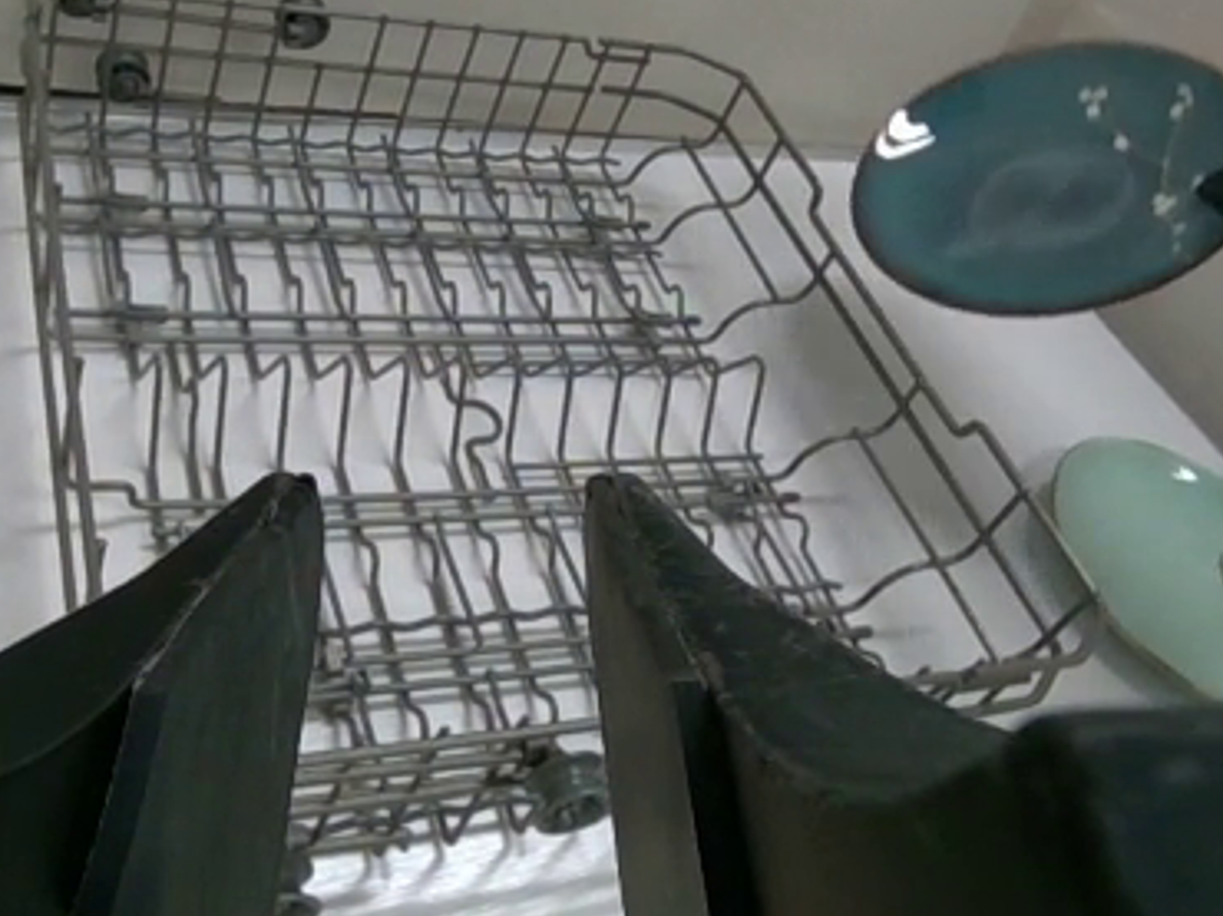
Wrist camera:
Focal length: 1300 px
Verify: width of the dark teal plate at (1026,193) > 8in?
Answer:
Nope.
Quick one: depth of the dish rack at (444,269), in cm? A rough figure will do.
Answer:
73cm.
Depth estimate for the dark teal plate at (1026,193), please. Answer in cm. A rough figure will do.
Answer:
67cm.
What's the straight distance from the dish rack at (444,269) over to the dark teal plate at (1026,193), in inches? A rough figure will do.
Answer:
12in.
